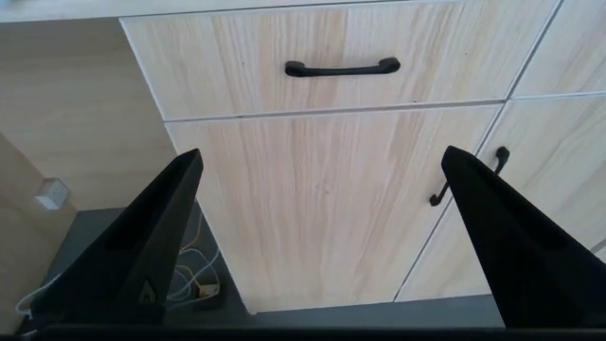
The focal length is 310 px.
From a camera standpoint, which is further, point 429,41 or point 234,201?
point 234,201

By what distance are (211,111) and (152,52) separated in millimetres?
87

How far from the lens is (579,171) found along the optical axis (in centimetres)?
55.5

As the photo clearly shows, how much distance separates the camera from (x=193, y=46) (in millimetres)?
303

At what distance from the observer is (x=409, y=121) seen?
40.7 centimetres

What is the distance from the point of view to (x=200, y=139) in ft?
1.302

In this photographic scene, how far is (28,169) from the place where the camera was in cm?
109.5

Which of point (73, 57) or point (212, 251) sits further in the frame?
point (212, 251)

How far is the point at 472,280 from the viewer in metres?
0.926

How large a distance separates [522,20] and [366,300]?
2.867ft

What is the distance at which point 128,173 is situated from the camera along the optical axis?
3.910 feet

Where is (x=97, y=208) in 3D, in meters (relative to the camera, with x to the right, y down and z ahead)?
(-0.898, 0.166, 1.335)

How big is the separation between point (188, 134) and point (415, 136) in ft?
0.990

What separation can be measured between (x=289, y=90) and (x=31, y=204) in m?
1.242

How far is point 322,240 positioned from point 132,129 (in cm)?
78.8

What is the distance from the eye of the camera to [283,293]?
0.874 metres

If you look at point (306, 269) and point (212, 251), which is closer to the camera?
point (306, 269)

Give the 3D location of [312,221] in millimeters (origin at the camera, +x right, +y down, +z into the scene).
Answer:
(18, 94, 574)

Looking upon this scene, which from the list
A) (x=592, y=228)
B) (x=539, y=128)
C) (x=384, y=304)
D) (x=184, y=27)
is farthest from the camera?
(x=384, y=304)

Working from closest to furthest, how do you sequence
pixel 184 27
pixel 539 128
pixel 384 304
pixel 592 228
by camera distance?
pixel 184 27
pixel 539 128
pixel 592 228
pixel 384 304

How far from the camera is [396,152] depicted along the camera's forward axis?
1.473 feet

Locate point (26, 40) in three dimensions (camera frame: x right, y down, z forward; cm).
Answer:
(-71.6, -33.9, 79.3)

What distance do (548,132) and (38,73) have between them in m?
1.203
